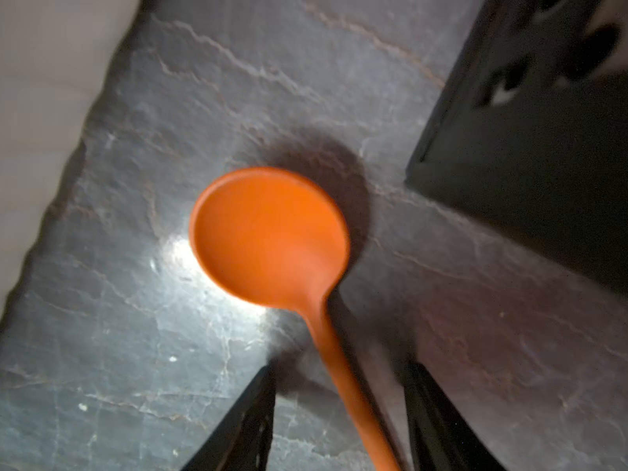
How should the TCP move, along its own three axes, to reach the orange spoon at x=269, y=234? Left by 2.1 cm, up by 5.3 cm, forward by 0.6 cm
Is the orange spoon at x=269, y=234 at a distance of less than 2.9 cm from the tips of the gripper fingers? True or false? False
